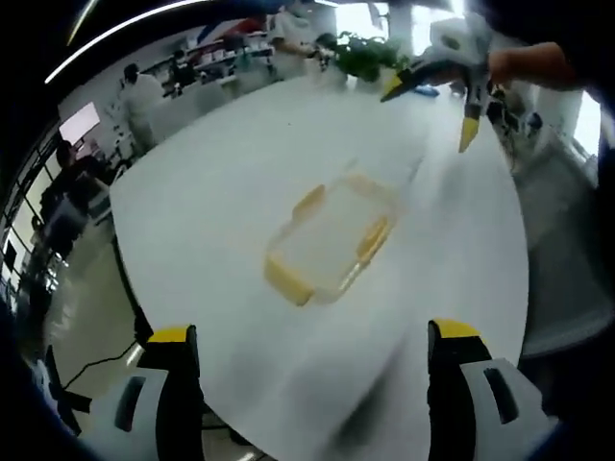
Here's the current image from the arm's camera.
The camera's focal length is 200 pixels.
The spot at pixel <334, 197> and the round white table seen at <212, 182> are 24.5 centimetres apart.
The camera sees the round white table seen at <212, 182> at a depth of 36.3 centimetres.
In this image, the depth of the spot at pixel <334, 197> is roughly 29.7 centimetres.
